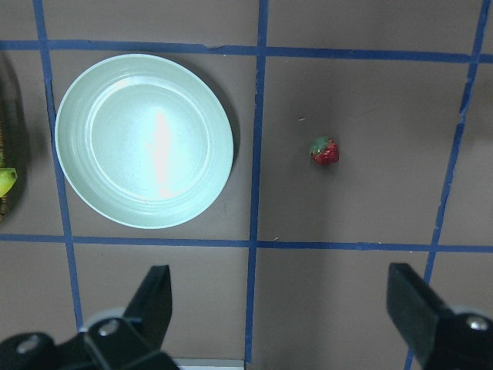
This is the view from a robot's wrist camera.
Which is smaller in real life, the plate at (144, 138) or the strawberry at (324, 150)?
The strawberry.
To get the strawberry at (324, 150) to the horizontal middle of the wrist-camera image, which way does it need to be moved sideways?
Left.
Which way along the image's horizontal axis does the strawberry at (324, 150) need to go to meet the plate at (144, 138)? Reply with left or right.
Left.
